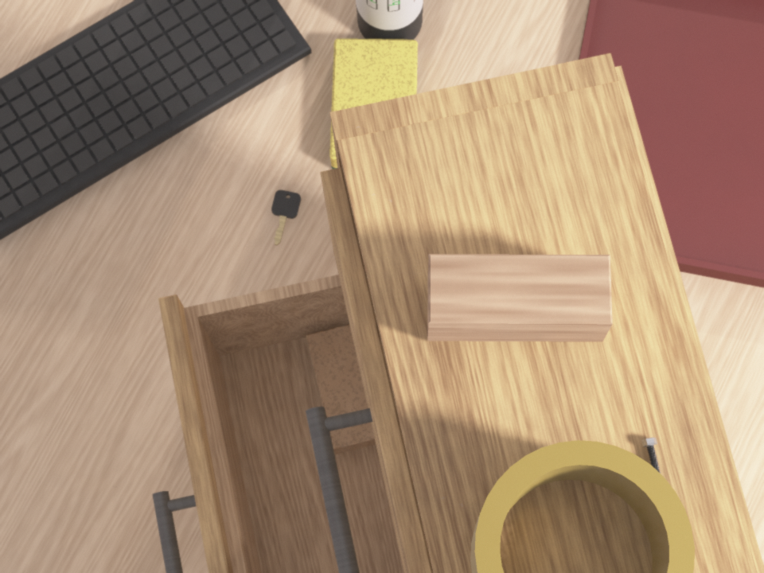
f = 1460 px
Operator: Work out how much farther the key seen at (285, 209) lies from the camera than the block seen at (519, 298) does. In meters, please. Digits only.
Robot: 0.59
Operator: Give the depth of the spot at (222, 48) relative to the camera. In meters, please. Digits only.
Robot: 1.31
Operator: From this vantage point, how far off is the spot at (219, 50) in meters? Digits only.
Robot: 1.31
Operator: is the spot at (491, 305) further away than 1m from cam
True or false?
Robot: false
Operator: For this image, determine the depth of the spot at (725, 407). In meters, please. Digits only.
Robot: 1.24
